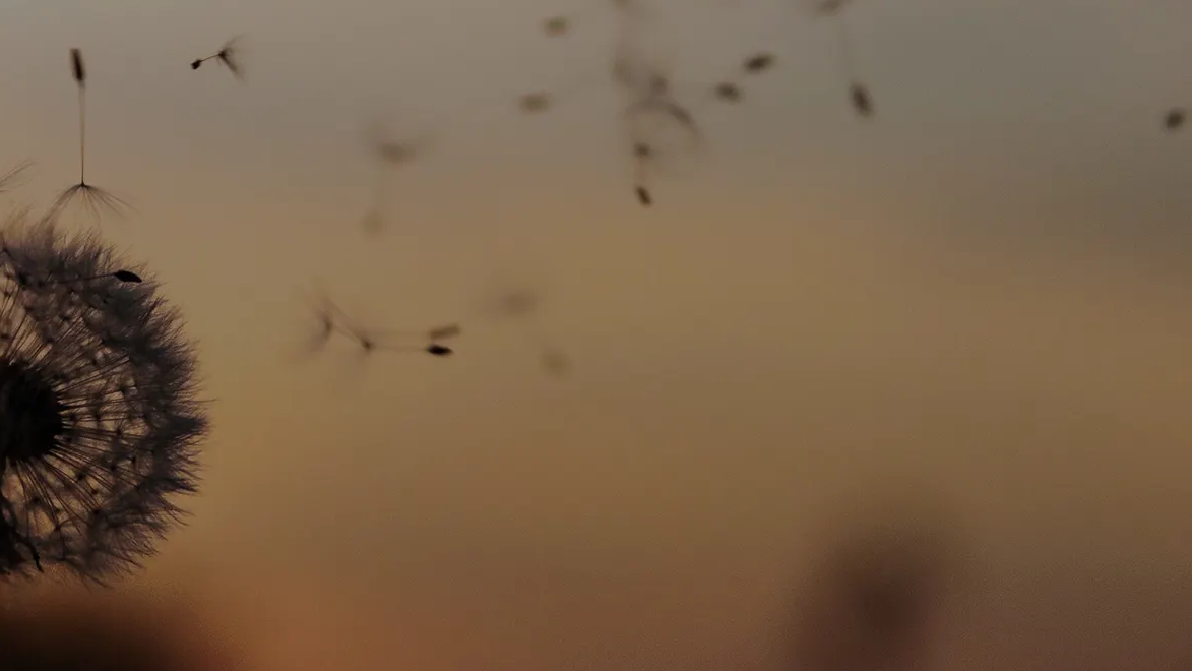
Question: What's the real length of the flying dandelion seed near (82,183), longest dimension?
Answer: 1.6 centimeters.

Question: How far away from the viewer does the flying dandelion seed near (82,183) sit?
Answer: The camera is 15.2 centimeters from the flying dandelion seed near (82,183).

